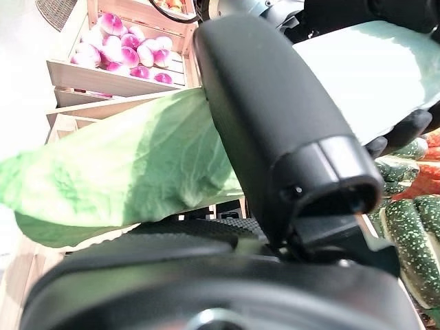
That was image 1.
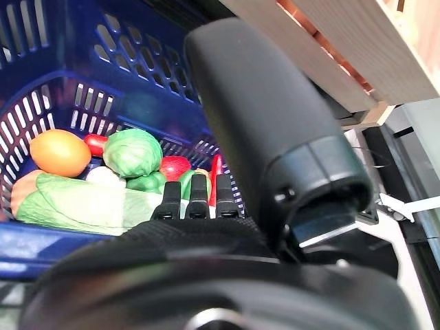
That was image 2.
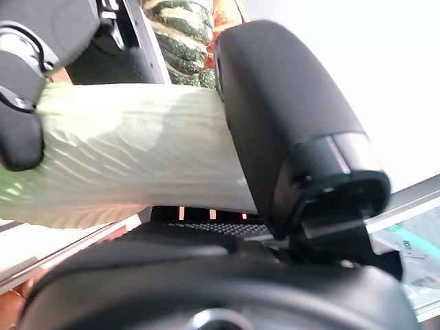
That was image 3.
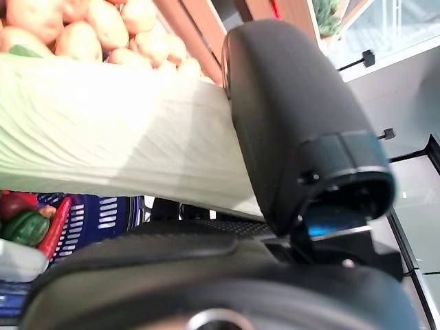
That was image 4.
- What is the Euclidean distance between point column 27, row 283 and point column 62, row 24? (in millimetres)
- Just about 489 mm.
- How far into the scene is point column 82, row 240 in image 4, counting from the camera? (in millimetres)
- Its depth is about 484 mm.
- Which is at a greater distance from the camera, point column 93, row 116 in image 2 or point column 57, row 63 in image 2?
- Point column 93, row 116 in image 2, I'd say.
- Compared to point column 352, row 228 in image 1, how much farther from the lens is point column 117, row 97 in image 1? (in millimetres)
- My estimate is 458 mm.
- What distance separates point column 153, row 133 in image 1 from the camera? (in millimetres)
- It's about 98 mm away.
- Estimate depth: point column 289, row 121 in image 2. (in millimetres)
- Roughly 56 mm.
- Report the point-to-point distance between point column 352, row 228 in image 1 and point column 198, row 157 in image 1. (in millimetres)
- 65 mm or so.
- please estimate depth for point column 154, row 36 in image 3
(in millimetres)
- Close to 346 mm.
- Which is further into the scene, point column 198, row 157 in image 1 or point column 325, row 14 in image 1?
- I think point column 325, row 14 in image 1.
